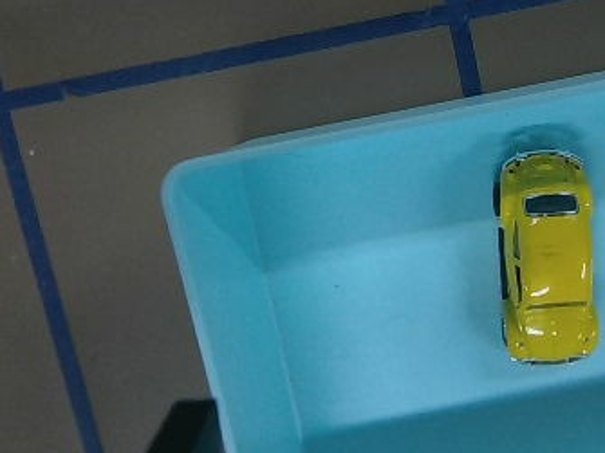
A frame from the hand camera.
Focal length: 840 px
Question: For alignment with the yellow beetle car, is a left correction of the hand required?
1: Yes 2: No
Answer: 2

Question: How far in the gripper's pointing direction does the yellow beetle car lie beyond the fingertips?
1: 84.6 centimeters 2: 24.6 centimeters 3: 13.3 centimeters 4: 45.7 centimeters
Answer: 2

